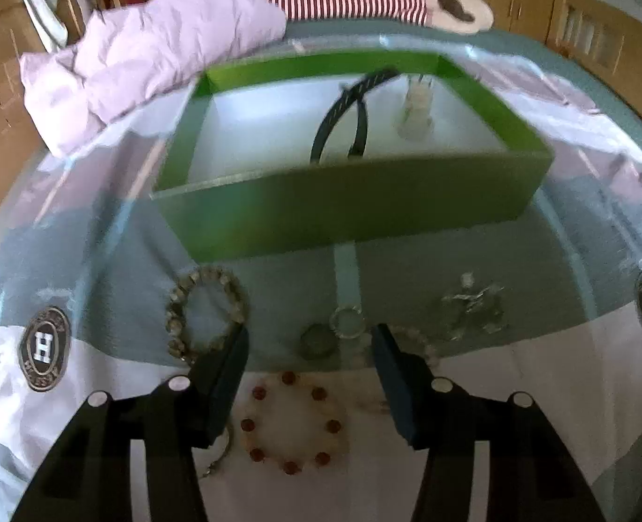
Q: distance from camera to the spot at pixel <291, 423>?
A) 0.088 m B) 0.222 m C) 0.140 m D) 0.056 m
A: C
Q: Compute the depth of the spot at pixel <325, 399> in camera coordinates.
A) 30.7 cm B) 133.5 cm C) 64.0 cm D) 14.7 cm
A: D
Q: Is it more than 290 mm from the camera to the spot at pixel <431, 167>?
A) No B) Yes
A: A
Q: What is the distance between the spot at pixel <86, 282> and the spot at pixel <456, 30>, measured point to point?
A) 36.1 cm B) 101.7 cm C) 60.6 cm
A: B
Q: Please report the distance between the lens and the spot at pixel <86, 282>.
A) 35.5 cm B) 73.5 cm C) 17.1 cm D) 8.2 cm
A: C
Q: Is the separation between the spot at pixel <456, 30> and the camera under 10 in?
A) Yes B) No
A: B
